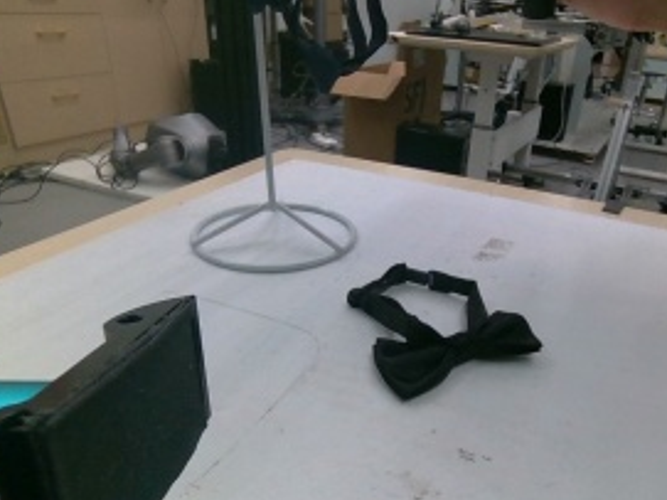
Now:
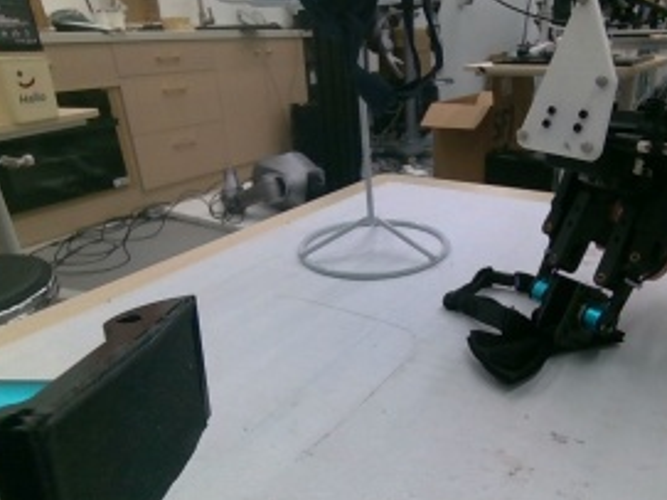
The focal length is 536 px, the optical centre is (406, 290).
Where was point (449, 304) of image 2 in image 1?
[353, 302]
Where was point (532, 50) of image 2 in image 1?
[445, 22]
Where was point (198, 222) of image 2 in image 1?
[83, 186]
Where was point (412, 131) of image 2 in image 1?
[321, 97]
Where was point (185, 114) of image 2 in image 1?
[66, 63]
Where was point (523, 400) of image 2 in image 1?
[429, 413]
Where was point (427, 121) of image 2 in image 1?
[337, 89]
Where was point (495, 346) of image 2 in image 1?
[399, 355]
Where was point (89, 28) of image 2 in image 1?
out of view
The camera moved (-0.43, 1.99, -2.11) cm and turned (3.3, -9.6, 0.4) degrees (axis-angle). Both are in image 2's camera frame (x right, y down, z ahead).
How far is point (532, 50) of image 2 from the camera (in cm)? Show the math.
In image 1: (445, 22)
Lens distortion: small
With the camera's turn undone = (445, 22) rotated by (-3.3, 9.6, -0.4) degrees = (533, 53)
Disparity in y = 53 - 50 = 3 px, too small to triangulate
Depth: about 219.0 cm
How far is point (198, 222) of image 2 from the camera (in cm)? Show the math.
In image 1: (83, 186)
Lens distortion: small
With the camera's turn undone = (83, 186) rotated by (-3.3, 9.6, -0.4) degrees = (197, 226)
Disparity in y = 226 - 222 = 4 px, too small to triangulate
Depth: about 254.0 cm
